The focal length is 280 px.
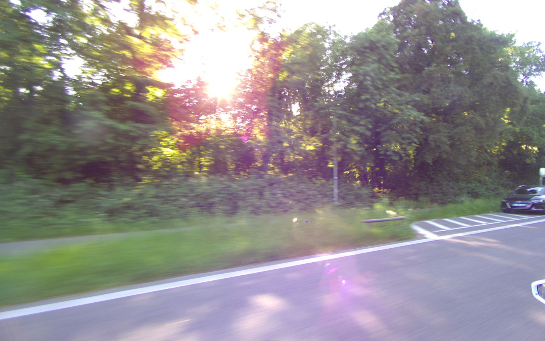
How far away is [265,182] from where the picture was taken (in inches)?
584

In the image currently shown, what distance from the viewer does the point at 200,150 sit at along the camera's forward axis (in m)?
15.5

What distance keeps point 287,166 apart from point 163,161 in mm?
8208

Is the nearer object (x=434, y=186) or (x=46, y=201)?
(x=46, y=201)

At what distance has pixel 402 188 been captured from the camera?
827 inches

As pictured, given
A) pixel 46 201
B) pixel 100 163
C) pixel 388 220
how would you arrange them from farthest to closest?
pixel 100 163
pixel 46 201
pixel 388 220

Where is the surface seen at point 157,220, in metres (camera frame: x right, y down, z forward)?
(-4.50, 1.76, 10.74)

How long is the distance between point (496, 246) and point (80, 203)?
13.1m

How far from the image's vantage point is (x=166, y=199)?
11086mm

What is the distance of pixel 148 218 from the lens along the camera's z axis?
34.4ft

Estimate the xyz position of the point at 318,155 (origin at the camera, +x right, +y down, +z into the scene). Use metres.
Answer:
(3.08, -1.11, 19.41)

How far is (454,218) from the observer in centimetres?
1158

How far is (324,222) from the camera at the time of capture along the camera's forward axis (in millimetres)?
7482

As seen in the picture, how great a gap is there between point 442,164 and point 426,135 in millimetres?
2691

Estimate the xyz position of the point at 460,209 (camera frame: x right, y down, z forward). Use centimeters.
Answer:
(959, 180, 1442)

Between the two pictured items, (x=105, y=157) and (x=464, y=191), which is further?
(x=464, y=191)

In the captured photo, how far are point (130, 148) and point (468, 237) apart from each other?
47.6 ft

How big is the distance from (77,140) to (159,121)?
350cm

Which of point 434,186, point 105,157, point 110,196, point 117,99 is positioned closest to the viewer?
point 110,196

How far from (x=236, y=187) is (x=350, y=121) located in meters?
7.46

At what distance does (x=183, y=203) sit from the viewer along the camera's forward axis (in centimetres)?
1189

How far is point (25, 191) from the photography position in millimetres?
9319

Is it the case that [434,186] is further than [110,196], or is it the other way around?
[434,186]
